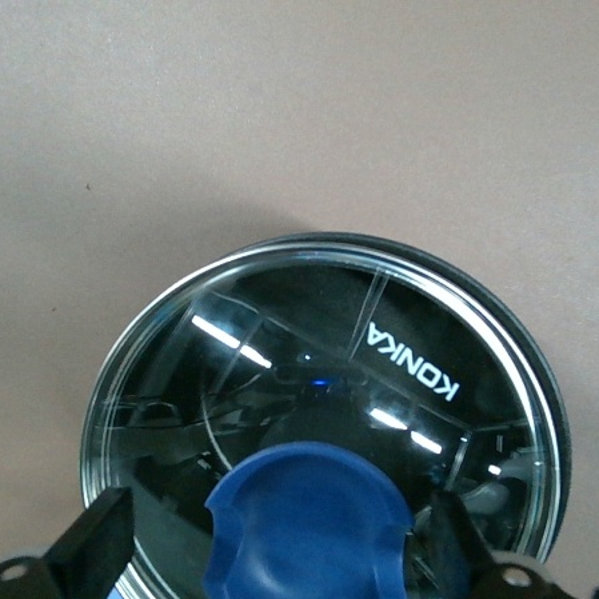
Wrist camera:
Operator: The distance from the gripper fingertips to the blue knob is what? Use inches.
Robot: 1.0
